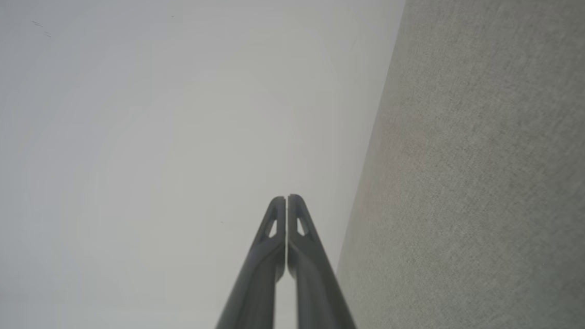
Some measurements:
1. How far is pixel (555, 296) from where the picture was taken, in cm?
12.6
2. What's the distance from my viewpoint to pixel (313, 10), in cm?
43.8
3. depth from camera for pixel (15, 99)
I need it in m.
0.454
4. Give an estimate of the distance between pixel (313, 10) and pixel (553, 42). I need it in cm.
38.7
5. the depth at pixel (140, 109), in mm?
482
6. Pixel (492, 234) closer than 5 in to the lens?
no
